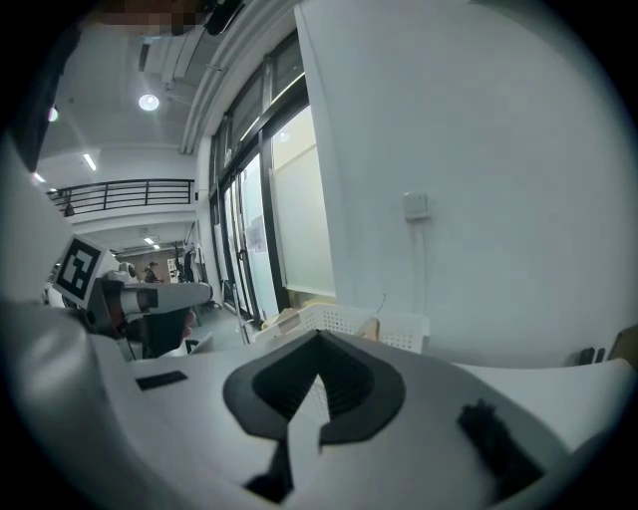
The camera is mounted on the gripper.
Please report the distance between the lens and the surface at [431, 224].
A: 68.6 centimeters
B: 16.6 centimeters
C: 42.7 centimeters
D: 26.6 centimeters
Answer:
C
Tell me the distance from the viewpoint to the surface at [394, 197].
A: 117.6 centimeters
B: 75.8 centimeters
C: 31.5 centimeters
D: 48.8 centimeters
Answer:
D
Camera distance of the surface at [410, 273]?
A: 49.1 centimeters
B: 11.3 centimeters
C: 102.5 centimeters
D: 23.5 centimeters
Answer:
A
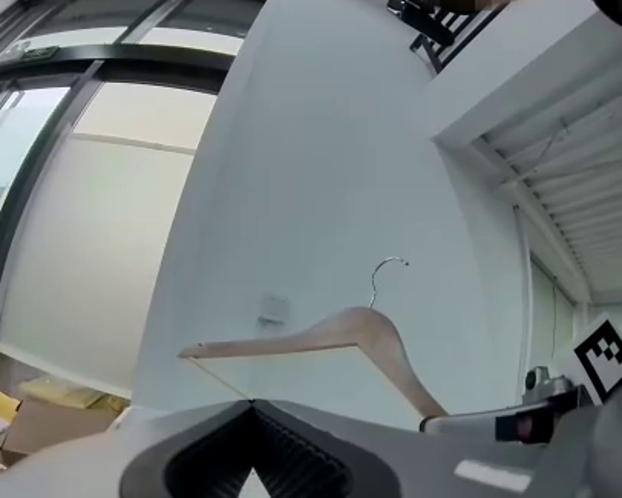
Please report the distance between the lens and the surface at [244, 112].
A: 87.9 centimeters
B: 188.8 centimeters
Answer:
A
Tell me the distance from the viewpoint to the surface at [363, 104].
A: 194.5 centimeters
B: 313.6 centimeters
C: 120.6 centimeters
D: 74.8 centimeters
Answer:
C
Camera distance of the surface at [222, 215]?
A: 35.5 centimeters
B: 71.8 centimeters
C: 293.2 centimeters
D: 145.0 centimeters
Answer:
B
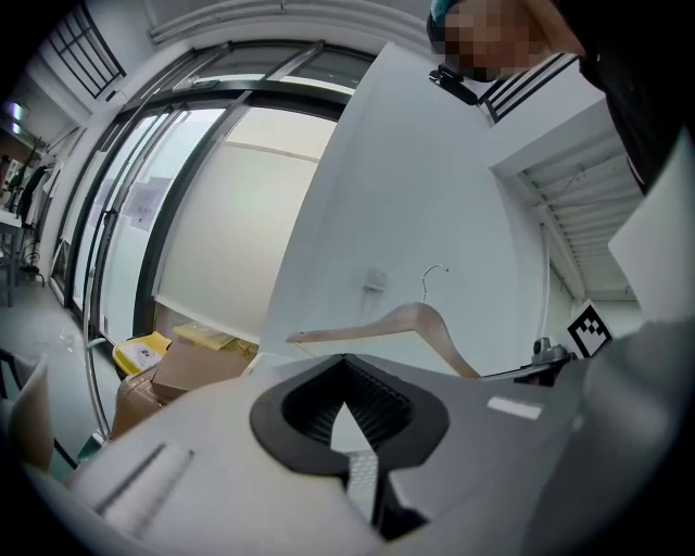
Please report the distance between the lens and the surface at [321, 125].
A: 164.0 centimeters
B: 67.1 centimeters
C: 104.9 centimeters
Answer:
C
Tell me the distance from the viewpoint to the surface at [325, 298].
A: 42.6 centimeters
B: 61.6 centimeters
Answer:
B
Camera distance of the surface at [391, 163]?
A: 380.2 centimeters
B: 125.4 centimeters
C: 218.3 centimeters
D: 72.0 centimeters
Answer:
D
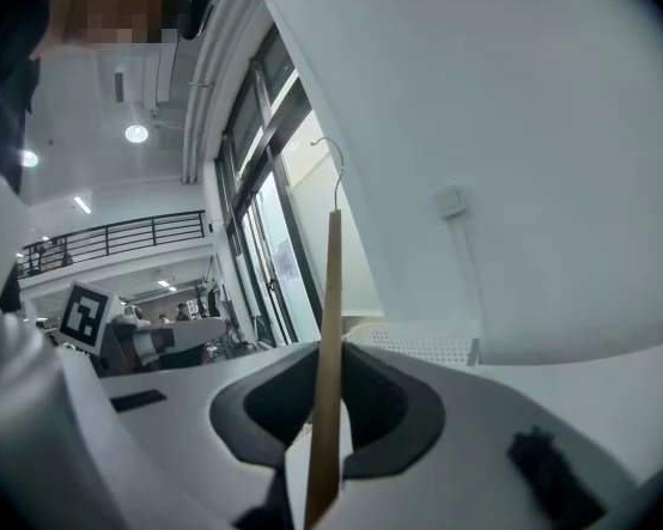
Please report the distance between the lens and the surface at [335, 98].
A: 66.2 centimeters
B: 45.8 centimeters
Answer:
A
Tell me the distance from the viewpoint to the surface at [256, 184].
A: 443.7 centimeters
B: 216.0 centimeters
Answer:
B
Camera distance of the surface at [310, 237]?
A: 79.1 centimeters
B: 167.1 centimeters
Answer:
B
